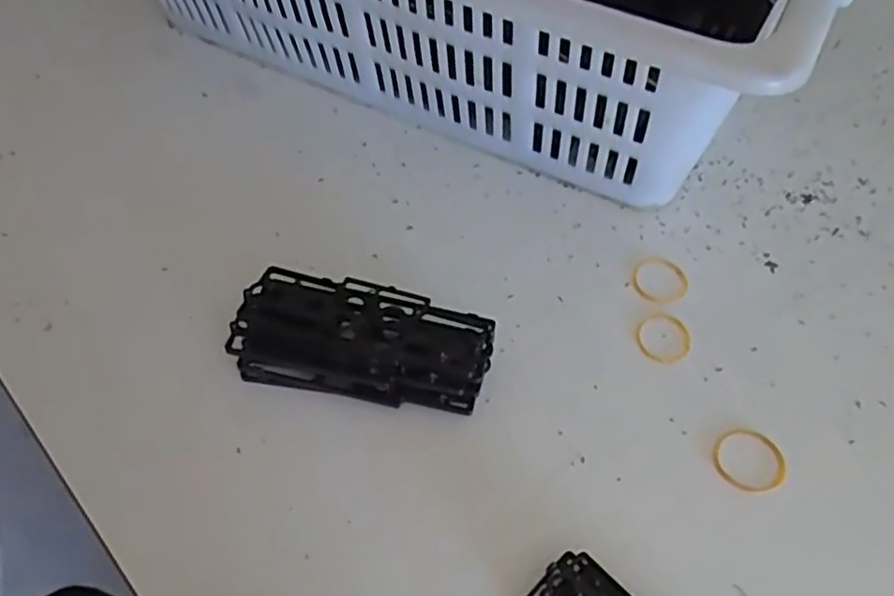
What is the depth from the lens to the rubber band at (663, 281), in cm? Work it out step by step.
Opposite edges: (629, 281), (689, 282)
Physical size across the view ≈ 3.4 cm
Size in the image = sqrt((689 - 629)^2 + (282 - 281)^2) = 60 px
Focal length ≈ 710 px
Depth = focal length * physical size / size in the image = 710 * 3.4 / 60 = 40.2 cm
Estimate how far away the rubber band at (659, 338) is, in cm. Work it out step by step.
Opposite edges: (634, 337), (690, 337)
Physical size across the view ≈ 3.0 cm
Size in the image = 690 - 634 = 56 px
Depth = focal length * physical size / size in the image = 710 * 3.0 / 56 = 38.0 cm
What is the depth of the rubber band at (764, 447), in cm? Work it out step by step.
Opposite edges: (711, 461), (786, 461)
Physical size across the view ≈ 3.6 cm
Size in the image = 786 - 711 = 75 px
Depth = focal length * physical size / size in the image = 710 * 3.6 / 75 = 34.1 cm
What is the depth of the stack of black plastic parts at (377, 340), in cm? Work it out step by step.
Opposite edges: (233, 318), (490, 363)
Physical size across the view ≈ 13.3 cm
Size in the image = sqrt((490 - 233)^2 + (363 - 318)^2) = 261 px
Depth = focal length * physical size / size in the image = 710 * 13.3 / 261 = 36.2 cm
